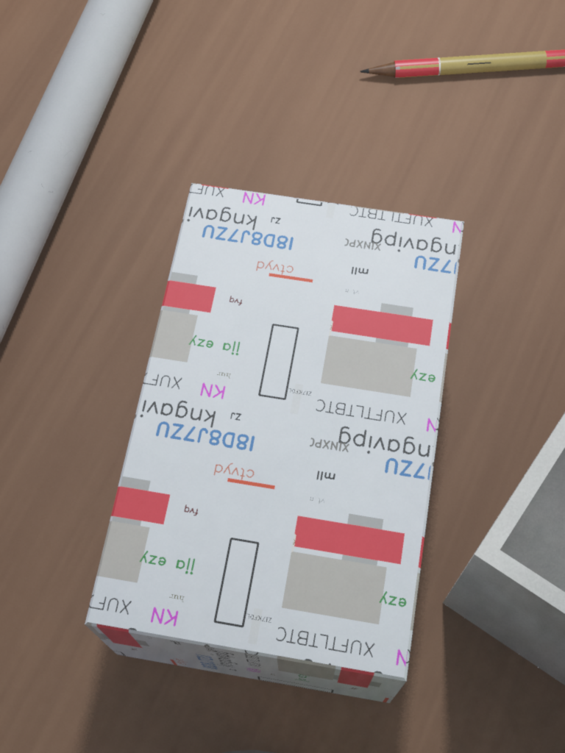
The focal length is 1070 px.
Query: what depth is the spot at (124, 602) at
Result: Approximately 32.0cm.
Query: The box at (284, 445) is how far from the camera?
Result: Approximately 33.9cm.
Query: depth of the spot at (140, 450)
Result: Approximately 33.9cm.
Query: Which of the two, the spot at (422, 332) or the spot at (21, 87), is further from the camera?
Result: The spot at (21, 87).
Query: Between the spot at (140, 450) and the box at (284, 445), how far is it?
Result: Approximately 4.6cm.
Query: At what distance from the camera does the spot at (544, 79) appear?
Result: Approximately 46.9cm.
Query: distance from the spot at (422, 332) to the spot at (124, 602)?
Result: Approximately 12.9cm.
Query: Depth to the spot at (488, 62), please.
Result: Approximately 46.4cm.
